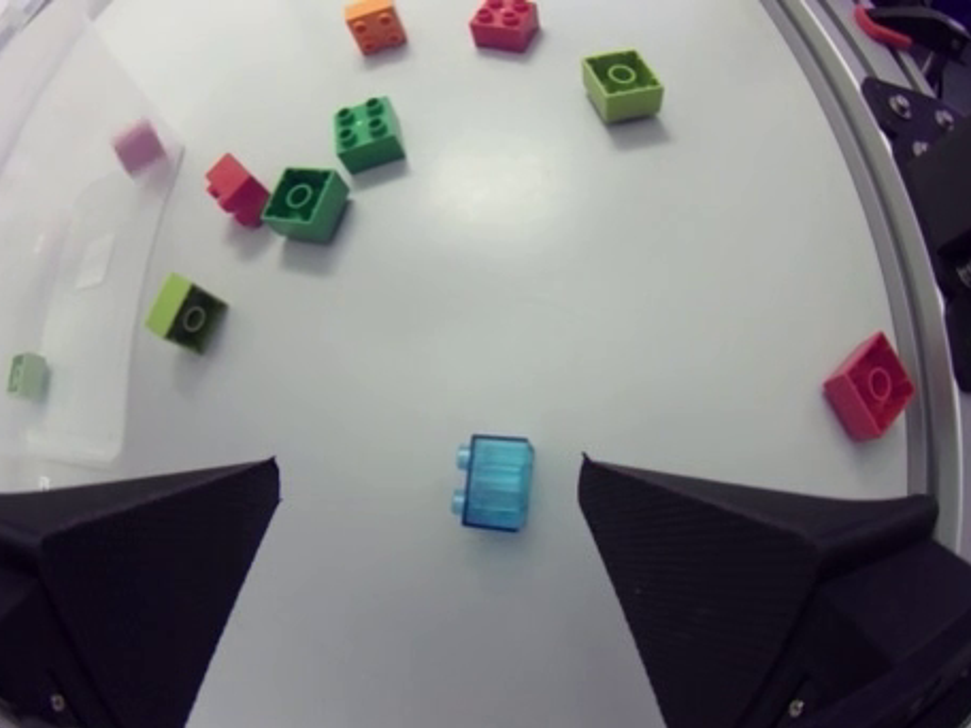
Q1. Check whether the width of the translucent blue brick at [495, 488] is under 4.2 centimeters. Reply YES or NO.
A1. YES.

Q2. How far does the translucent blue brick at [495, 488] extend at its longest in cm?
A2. About 3.1 centimeters.

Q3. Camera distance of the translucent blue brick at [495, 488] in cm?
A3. About 15.3 centimeters.

